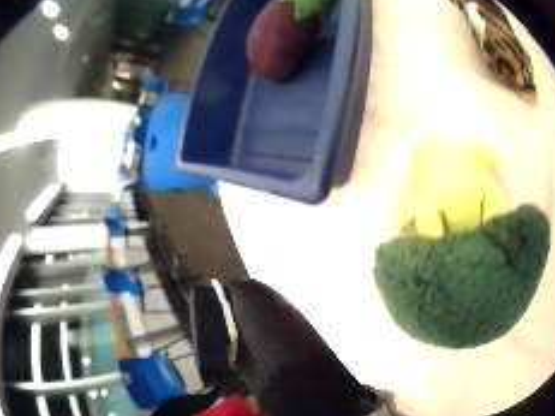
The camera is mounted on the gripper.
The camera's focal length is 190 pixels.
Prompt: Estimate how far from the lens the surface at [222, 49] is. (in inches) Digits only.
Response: 10.2

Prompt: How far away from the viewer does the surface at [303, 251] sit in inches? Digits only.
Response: 9.4

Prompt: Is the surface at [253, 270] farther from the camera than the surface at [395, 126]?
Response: yes

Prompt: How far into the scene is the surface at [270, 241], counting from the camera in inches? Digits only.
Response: 10.7

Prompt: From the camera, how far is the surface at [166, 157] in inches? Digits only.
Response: 24.8

